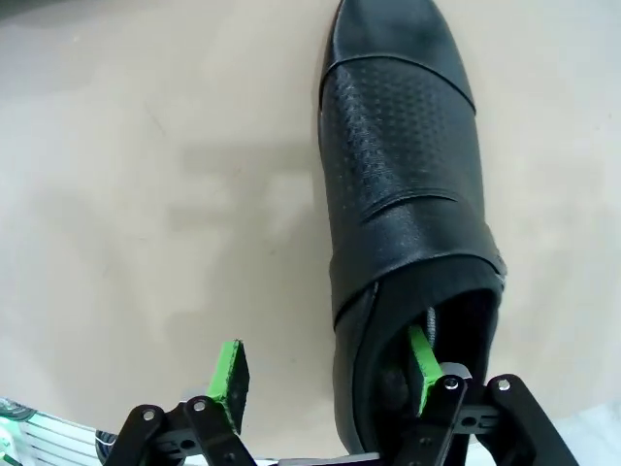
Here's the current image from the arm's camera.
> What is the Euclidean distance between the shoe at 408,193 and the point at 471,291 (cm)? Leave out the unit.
4.0
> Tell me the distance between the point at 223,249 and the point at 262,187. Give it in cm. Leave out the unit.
4.0
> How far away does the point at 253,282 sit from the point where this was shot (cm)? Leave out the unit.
19.5
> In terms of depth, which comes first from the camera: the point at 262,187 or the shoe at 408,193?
shoe at 408,193
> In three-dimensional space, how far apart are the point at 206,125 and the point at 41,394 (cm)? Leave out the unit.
24.7
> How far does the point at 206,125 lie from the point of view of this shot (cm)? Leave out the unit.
17.4
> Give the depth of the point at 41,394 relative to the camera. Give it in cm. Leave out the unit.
20.0
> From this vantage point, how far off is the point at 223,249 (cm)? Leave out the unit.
19.0
